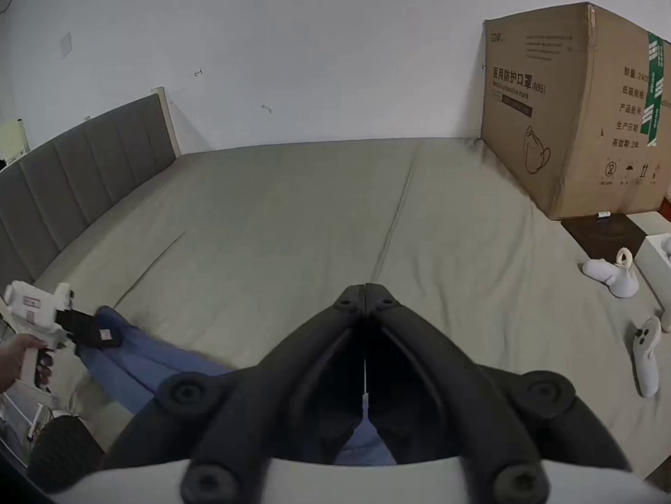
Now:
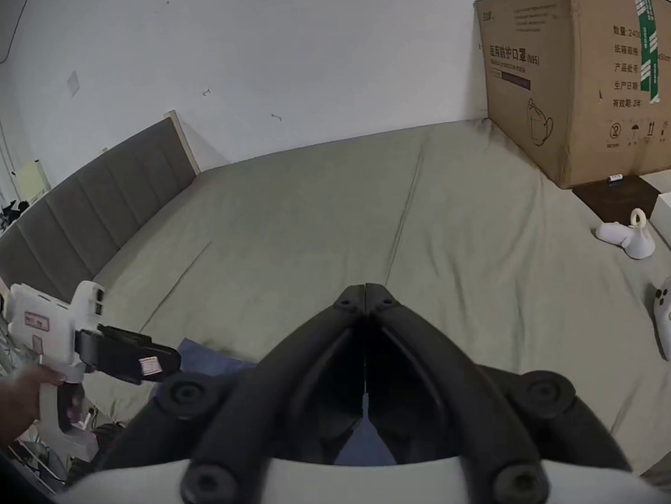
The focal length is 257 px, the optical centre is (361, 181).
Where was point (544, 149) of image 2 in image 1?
[537, 178]
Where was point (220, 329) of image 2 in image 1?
[187, 331]
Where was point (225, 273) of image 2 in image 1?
[196, 269]
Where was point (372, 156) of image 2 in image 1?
[360, 162]
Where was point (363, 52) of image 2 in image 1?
[365, 55]
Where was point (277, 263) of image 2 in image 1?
[253, 266]
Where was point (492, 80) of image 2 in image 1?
[491, 102]
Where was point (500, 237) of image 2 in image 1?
[488, 263]
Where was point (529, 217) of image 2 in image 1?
[518, 246]
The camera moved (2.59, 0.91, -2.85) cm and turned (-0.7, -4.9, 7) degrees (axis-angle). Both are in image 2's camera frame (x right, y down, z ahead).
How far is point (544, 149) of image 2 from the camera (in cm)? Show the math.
Same point in image 1: (537, 178)
Lens distortion: too large to triangulate
Depth by eye: about 57.0 cm
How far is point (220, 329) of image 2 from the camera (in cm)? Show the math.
Same point in image 1: (187, 331)
Lens distortion: too large to triangulate
Depth by eye: about 36.6 cm
